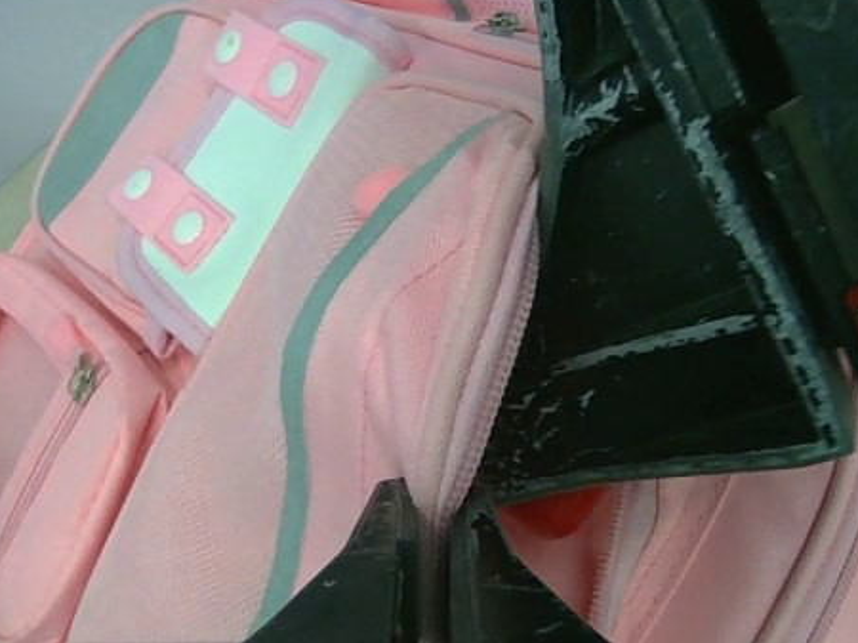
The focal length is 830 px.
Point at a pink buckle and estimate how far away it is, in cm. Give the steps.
Position in the image: (265, 67)
Edge pixels: (246, 97), (281, 34)
Apparent size = √((281 − 246)² + (97 − 34)²) = 72 px
Physical size ≈ 2.1 cm
Distance from the camera = focal length × physical size ÷ apparent size = 830 × 2.1 ÷ 72 = 24.2 cm
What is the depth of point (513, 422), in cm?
16.4
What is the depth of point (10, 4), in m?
0.507
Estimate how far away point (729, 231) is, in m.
0.116
